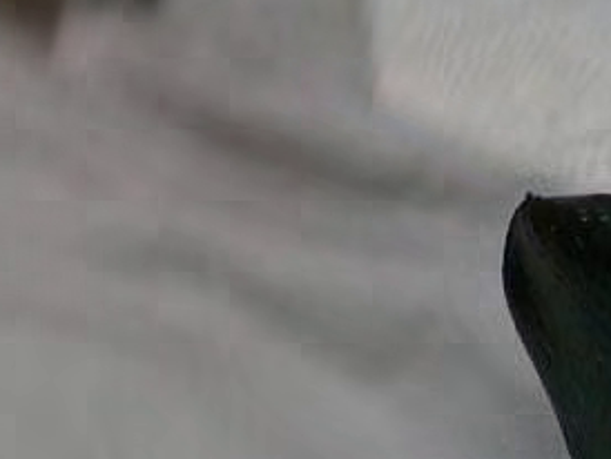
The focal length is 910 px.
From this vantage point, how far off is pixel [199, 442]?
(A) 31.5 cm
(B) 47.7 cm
(B) 47.7 cm
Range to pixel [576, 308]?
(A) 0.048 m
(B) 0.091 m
(B) 0.091 m
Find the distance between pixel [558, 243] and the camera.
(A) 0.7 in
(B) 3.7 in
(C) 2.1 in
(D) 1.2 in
(B) 3.7 in
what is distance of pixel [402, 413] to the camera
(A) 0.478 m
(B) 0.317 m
(A) 0.478 m
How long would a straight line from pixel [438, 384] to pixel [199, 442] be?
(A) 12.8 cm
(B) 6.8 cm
(A) 12.8 cm
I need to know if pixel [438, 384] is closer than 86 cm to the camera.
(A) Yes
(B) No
(A) Yes
